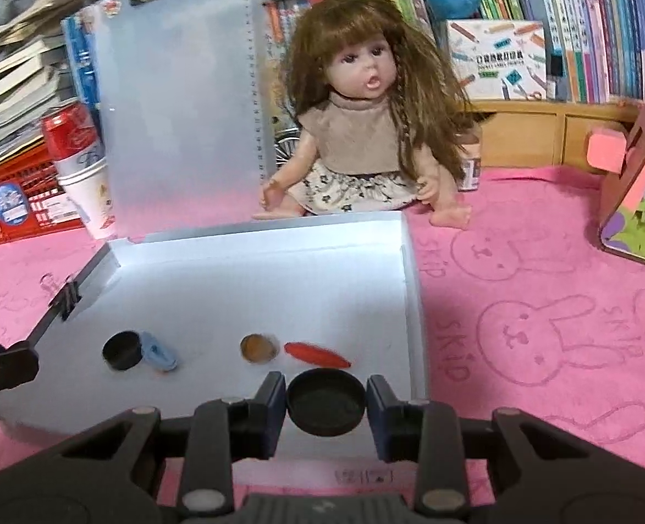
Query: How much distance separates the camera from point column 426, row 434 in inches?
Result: 3.1
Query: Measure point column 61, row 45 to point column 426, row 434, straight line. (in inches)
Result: 23.8
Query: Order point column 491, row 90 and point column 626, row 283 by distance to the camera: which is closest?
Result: point column 626, row 283
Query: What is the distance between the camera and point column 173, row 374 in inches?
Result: 10.4
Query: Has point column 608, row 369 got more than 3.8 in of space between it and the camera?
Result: Yes
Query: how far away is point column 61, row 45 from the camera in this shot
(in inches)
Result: 16.3
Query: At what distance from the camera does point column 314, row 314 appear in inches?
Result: 11.6
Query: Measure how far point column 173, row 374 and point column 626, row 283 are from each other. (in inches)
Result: 14.2
